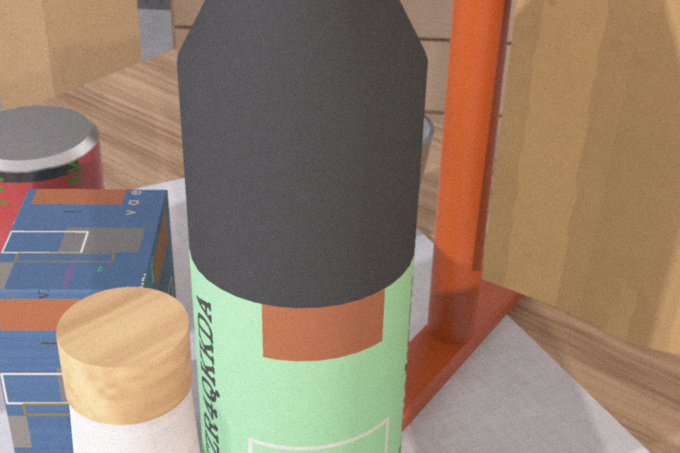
the surface at 275,119/the surface at 454,308 closer to camera = surface at 275,119
deeper of the surface at 481,151 and the surface at 154,449 = surface at 481,151
the surface at 579,316 range from camera (centimetres) = 63.4
